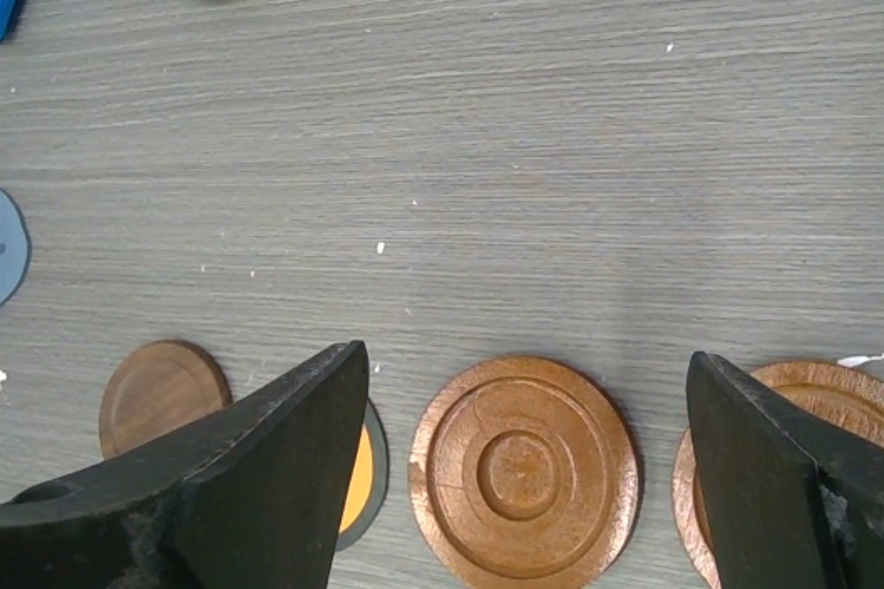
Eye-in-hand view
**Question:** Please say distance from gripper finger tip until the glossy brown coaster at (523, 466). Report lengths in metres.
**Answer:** 0.194

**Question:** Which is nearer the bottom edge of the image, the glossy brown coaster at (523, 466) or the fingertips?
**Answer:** the glossy brown coaster at (523, 466)

